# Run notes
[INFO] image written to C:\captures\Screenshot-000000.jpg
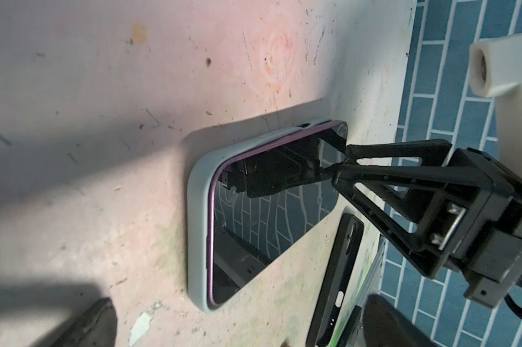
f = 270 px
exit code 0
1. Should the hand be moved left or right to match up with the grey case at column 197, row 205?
I'd say left.
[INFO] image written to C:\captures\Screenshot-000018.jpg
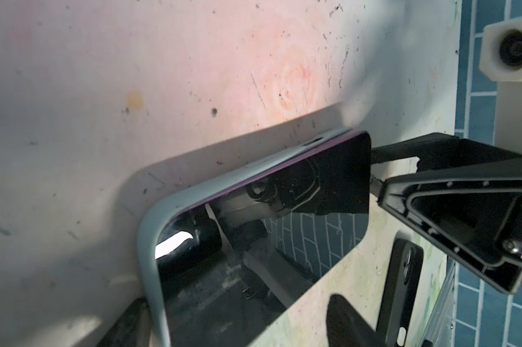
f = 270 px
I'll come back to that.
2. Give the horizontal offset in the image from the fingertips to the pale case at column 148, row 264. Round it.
Probably 3 cm to the left.
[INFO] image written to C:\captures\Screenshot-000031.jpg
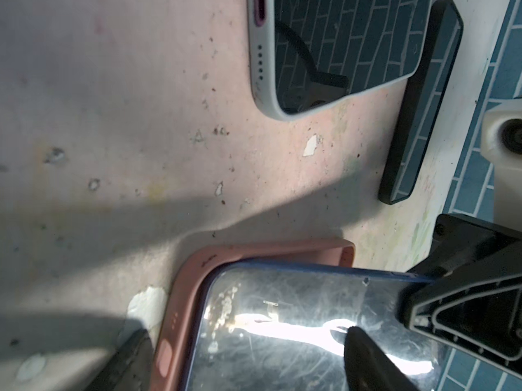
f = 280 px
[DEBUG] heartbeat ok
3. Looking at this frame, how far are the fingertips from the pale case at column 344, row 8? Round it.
12 cm from the fingertips.
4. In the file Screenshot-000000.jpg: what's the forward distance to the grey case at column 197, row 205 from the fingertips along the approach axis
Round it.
3 cm from the fingertips.
